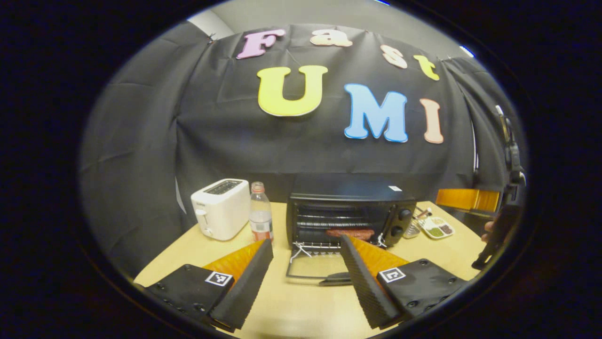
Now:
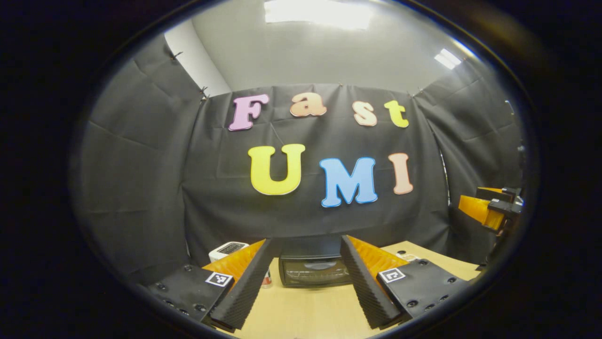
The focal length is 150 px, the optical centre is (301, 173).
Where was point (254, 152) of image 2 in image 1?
[264, 73]
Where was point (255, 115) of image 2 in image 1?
[268, 44]
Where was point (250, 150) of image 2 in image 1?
[260, 71]
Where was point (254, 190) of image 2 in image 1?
[261, 112]
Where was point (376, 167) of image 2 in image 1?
[408, 106]
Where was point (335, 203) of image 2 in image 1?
[360, 134]
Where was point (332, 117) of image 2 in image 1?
[358, 51]
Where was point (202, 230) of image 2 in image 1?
[194, 168]
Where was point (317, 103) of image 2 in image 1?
[342, 37]
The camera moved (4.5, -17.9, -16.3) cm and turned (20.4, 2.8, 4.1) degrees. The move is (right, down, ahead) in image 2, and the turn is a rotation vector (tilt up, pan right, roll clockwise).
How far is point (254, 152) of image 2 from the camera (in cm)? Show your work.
Match in image 1: (264, 73)
Lens distortion: too large to triangulate
Depth: about 93.1 cm
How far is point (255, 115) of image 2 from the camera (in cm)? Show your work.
Match in image 1: (268, 44)
Lens distortion: too large to triangulate
Depth: about 103.4 cm
